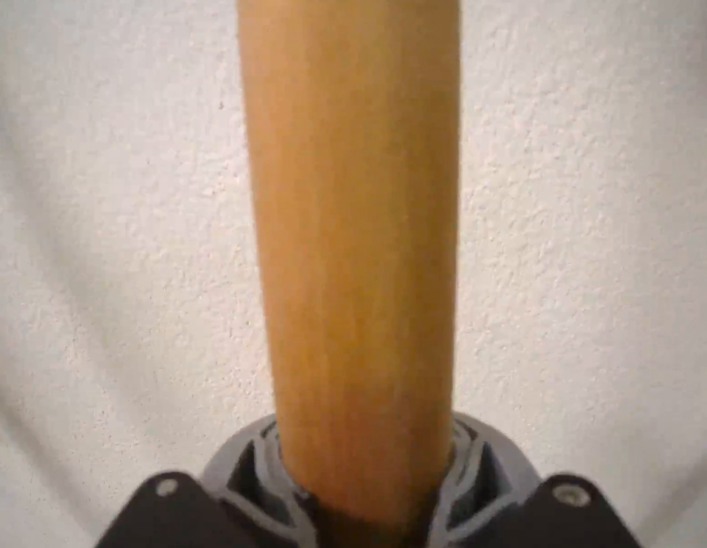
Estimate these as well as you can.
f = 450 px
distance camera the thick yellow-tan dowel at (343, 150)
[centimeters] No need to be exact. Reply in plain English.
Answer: The distance between the lens and the thick yellow-tan dowel at (343, 150) is 6 cm.
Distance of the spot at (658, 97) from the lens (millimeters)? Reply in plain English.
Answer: The range from the camera to the spot at (658, 97) is 179 mm.
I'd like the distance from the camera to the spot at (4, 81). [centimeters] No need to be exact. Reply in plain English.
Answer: From the viewpoint of this photo, the spot at (4, 81) is 22 cm away.
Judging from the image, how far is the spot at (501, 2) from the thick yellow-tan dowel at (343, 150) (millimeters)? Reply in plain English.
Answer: The estimated distance from the thick yellow-tan dowel at (343, 150) to the spot at (501, 2) is 163 mm.
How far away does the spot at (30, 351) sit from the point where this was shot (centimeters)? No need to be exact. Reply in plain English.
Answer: In camera coordinates, the spot at (30, 351) has a depth of 31 cm.
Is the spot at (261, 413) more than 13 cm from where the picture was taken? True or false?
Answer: true
